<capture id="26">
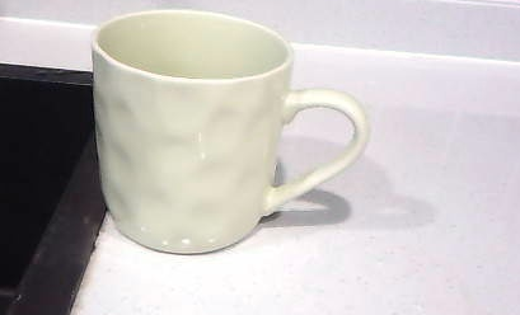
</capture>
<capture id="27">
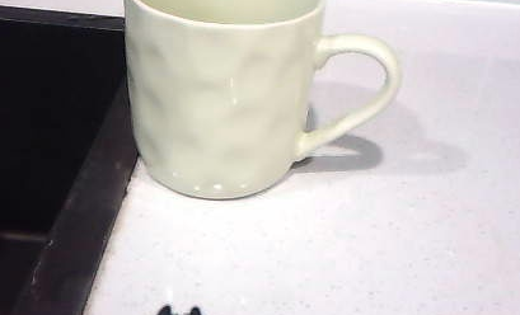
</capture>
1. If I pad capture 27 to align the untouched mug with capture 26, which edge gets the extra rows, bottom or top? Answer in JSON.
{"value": "top"}
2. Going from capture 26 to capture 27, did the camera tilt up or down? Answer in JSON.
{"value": "down"}
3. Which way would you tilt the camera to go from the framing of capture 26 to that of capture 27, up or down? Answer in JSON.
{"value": "down"}
